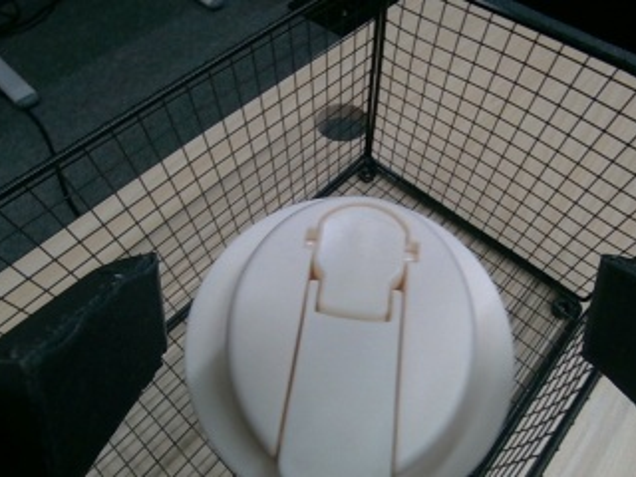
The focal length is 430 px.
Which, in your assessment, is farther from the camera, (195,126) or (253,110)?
(195,126)

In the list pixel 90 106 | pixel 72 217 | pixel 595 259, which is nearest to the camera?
pixel 595 259

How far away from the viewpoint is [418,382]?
0.092m

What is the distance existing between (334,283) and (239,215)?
25.6cm

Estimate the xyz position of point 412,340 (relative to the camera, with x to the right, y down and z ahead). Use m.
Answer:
(0.021, 0.023, 0.097)

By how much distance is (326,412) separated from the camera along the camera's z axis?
0.089 metres

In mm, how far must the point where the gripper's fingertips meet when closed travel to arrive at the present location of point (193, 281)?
237

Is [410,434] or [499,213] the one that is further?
[499,213]

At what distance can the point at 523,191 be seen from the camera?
1.161 feet

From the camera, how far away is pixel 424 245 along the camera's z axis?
110mm

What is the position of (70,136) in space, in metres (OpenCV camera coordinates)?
(-0.734, -0.305, 1.308)

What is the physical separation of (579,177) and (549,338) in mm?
156

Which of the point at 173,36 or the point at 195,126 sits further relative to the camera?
the point at 173,36

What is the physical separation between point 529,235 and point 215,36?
58.94 inches

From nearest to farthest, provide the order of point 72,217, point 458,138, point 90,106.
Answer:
point 458,138
point 72,217
point 90,106

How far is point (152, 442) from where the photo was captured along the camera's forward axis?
0.266 metres

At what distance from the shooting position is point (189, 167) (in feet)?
1.218

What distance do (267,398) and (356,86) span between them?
0.382m

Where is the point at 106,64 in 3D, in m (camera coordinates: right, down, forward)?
(-0.713, -0.588, 1.480)

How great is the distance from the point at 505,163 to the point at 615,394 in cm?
19.6

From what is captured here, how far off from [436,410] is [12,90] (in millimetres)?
1668

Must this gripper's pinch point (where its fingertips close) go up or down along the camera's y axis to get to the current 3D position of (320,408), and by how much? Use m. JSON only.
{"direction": "down", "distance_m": 0.028}

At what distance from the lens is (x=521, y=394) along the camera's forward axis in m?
0.267

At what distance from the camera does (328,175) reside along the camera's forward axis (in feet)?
1.192

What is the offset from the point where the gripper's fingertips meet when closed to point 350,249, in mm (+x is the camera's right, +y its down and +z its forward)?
(-6, -5, -4)

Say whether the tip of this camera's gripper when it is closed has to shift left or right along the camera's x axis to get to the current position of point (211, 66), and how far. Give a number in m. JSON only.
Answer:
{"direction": "left", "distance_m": 0.061}

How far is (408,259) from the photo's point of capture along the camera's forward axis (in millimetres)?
107
